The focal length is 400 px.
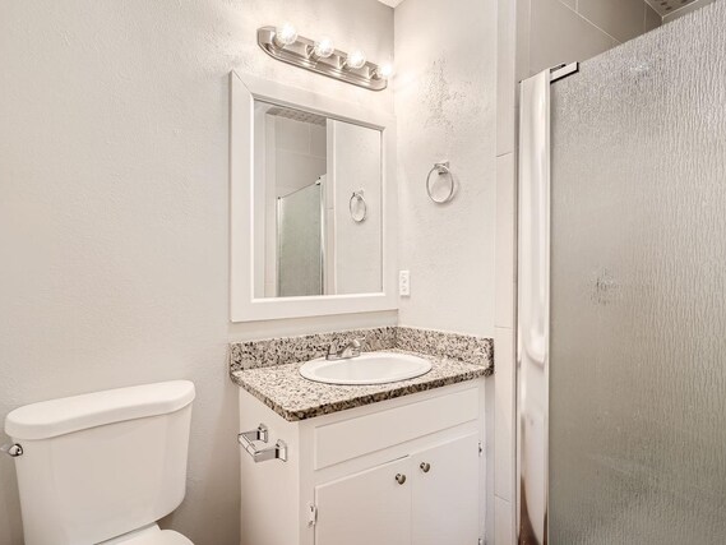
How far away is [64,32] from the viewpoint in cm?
122

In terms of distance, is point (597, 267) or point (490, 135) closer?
point (597, 267)

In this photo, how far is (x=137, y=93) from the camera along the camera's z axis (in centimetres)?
132

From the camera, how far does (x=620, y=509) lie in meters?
1.10

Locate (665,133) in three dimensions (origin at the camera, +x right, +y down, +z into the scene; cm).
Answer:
(77, -36, 100)

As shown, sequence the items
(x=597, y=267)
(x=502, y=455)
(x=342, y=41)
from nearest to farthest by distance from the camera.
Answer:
(x=597, y=267), (x=502, y=455), (x=342, y=41)

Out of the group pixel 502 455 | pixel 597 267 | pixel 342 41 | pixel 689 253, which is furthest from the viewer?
pixel 342 41

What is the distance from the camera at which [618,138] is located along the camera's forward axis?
1.10m

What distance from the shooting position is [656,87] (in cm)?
102

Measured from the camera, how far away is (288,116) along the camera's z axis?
1616 mm

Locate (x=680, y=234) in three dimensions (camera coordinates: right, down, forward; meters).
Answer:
(0.79, -0.10, 0.97)

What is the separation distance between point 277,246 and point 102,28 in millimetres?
867

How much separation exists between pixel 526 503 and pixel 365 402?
2.28 ft

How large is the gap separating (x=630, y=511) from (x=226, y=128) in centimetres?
175

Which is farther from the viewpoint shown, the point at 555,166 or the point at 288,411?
the point at 555,166

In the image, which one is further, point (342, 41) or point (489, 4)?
point (342, 41)

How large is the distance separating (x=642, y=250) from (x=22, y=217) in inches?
67.3

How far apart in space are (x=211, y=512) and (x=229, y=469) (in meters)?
0.15

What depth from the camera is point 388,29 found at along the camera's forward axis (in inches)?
74.1

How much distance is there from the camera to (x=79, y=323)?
4.06ft

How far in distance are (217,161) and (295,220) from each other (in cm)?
36

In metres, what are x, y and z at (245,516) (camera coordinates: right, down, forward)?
(-0.41, 0.86, 1.43)

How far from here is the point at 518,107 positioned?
1.36 meters
